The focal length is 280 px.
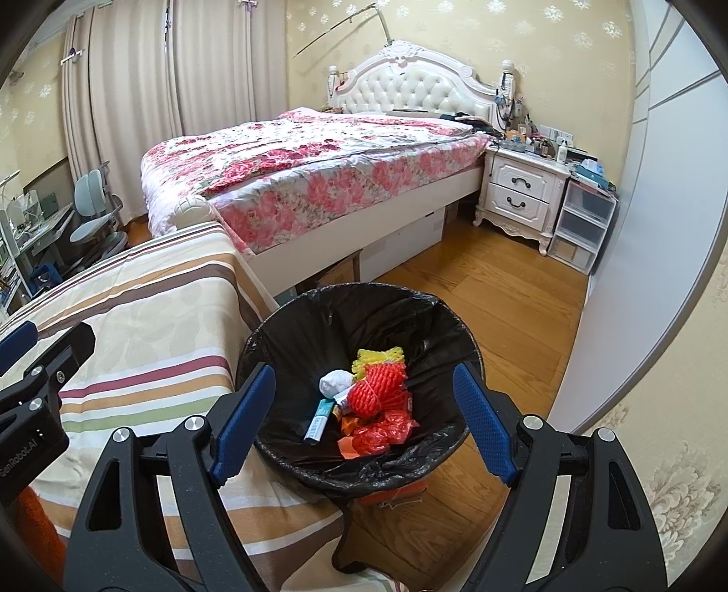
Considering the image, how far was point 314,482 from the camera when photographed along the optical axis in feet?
0.61

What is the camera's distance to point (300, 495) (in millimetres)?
223

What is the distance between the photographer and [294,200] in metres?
0.73

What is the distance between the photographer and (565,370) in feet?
2.77

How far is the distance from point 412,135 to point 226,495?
1.34 m

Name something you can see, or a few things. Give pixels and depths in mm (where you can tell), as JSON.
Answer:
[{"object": "white wardrobe wall", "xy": [637, 228]}, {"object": "small blue tube", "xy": [317, 421], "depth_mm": 304}, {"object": "black-lined trash bin", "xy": [291, 337], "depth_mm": 354}, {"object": "white crumpled wad", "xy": [336, 381], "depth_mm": 351}, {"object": "white nightstand", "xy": [523, 191], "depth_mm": 1354}]

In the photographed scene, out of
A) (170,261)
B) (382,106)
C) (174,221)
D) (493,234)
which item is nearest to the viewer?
(170,261)

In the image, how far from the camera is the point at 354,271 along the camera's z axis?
115.8 centimetres

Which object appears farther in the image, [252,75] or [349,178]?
[252,75]

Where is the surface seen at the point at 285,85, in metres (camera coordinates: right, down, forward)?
(-0.897, -2.349, 2.432)

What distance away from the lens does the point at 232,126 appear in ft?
7.49

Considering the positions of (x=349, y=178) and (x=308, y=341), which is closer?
(x=308, y=341)

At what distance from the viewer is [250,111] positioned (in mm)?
2328

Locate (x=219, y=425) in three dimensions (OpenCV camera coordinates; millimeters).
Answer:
(-43, 38, 68)

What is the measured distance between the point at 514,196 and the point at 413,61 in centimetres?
139.1

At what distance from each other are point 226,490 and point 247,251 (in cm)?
60.2

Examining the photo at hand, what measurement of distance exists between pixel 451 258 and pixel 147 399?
1436 millimetres

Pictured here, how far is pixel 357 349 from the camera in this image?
0.42 meters
